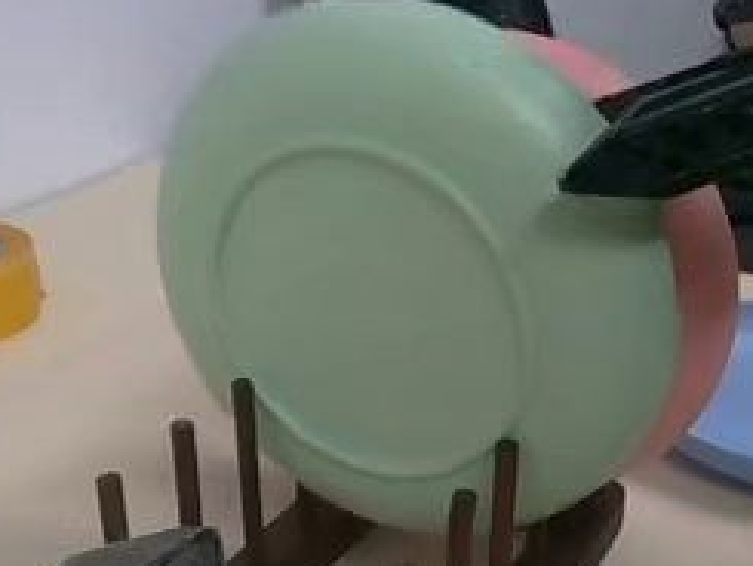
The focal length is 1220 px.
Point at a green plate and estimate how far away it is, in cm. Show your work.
Pixel: (373, 247)
Opposite edges: (267, 26), (561, 506)
Span in the image = √((561 − 267)² + (506 − 26)²) = 563 px
Real span ≈ 17.2 cm
Distance = focal length × real span / span in the image = 1220 × 17.2 / 563 = 37.3 cm
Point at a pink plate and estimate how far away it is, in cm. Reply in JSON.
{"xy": [702, 367], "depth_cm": 41.9}
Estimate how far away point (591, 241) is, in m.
0.344
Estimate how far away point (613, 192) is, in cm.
32.7
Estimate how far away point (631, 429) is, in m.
0.380
